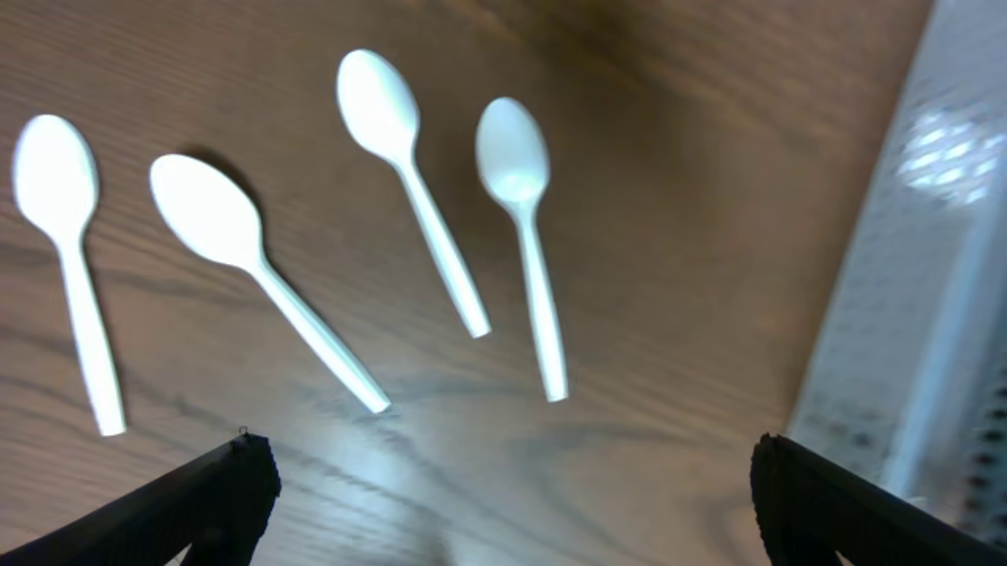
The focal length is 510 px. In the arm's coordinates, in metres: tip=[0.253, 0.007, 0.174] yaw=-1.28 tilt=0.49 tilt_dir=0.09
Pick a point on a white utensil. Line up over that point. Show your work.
White utensil: pixel (208, 211)
Going straight down, the gripper lands at: (469, 353)
Gap right in the picture ≈ -0.136 m
Gap up in the picture ≈ 0.074 m
Picture right, in the arm's axes = (cos(yaw), sin(yaw)) = (cos(-1.28), sin(-1.28)) = (0.287, -0.958)
Picture up, in the arm's axes = (-sin(yaw), cos(yaw)) = (0.958, 0.287)
Move = gap right × picture right + gap up × picture up = -0.136 × (0.287, -0.958) + 0.074 × (0.958, 0.287) = (0.032, 0.152) m
Target = tip + move = (0.253, 0.007) + (0.032, 0.152) = (0.285, 0.159) m
Length of the move = √(0.032² + 0.152²) = 0.155 m
Lined up before the move (within 0.02 m)? 0.155 ≥ 0.02, so no
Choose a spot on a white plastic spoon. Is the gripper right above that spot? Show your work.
White plastic spoon: pixel (54, 164)
Going straight down, the gripper lands at: (469, 353)
Gap right in the picture ≈ -0.214 m
Gap up in the picture ≈ 0.098 m
Picture right, in the arm's axes = (cos(yaw), sin(yaw)) = (cos(-1.28), sin(-1.28)) = (0.287, -0.958)
Picture up, in the arm's axes = (-sin(yaw), cos(yaw)) = (0.958, 0.287)
Move = gap right × picture right + gap up × picture up = -0.214 × (0.287, -0.958) + 0.098 × (0.958, 0.287) = (0.032, 0.233) m
Target = tip + move = (0.253, 0.007) + (0.032, 0.233) = (0.285, 0.240) m
Length of the move = √(0.032² + 0.233²) = 0.235 m
Lined up (within 0.02 m)? 0.235 ≥ 0.02, so no
